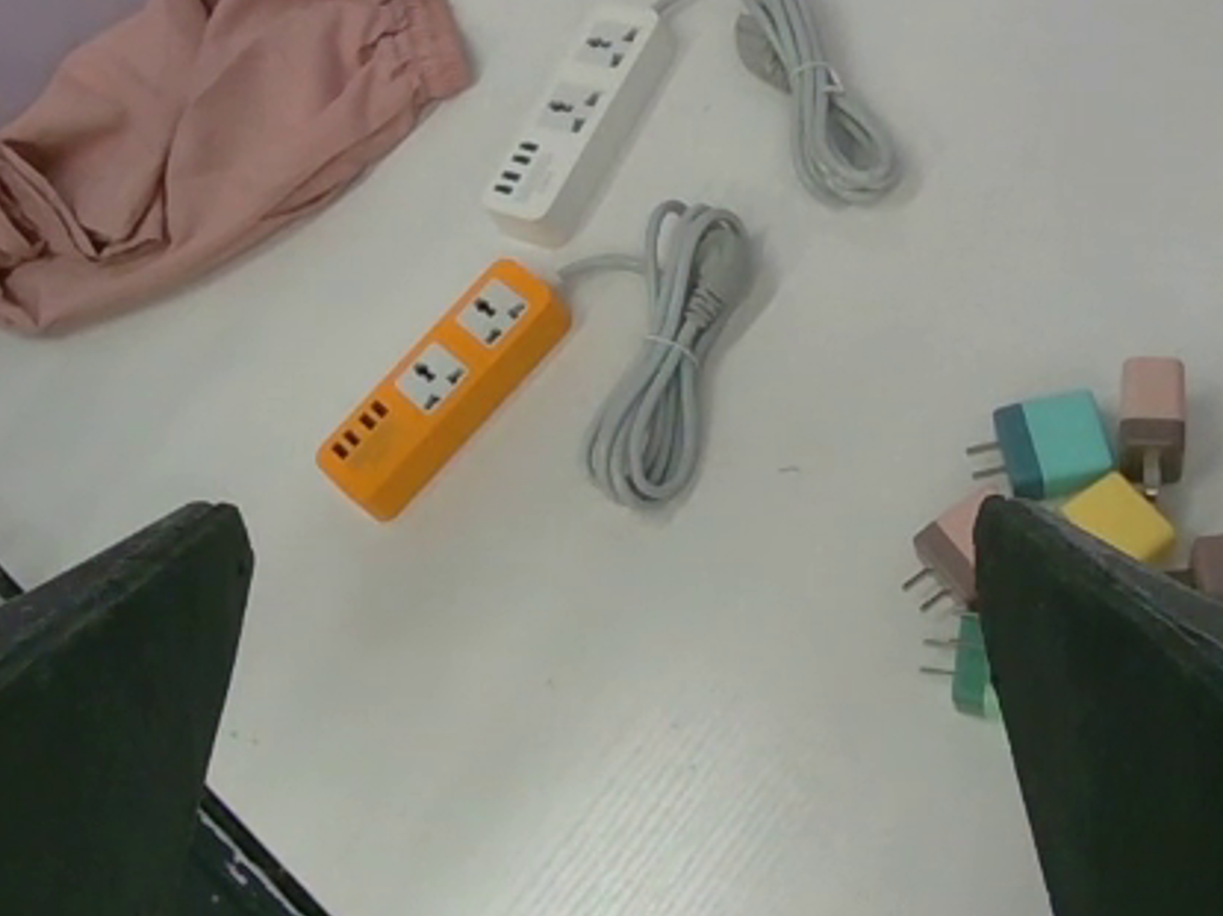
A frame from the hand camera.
Question: Given the location of the orange socket strip at [470, 360], what camera-frame translation (left/right, up/down, forward/back) would bring the plug at [1156, 375] to it?
(a) left 31.7cm, up 0.8cm, forward 14.2cm
(b) right 31.7cm, up 0.8cm, forward 14.2cm
Answer: (a)

Question: In terms of width, is the orange socket strip larger than 10cm?
(a) Yes
(b) No
Answer: (b)

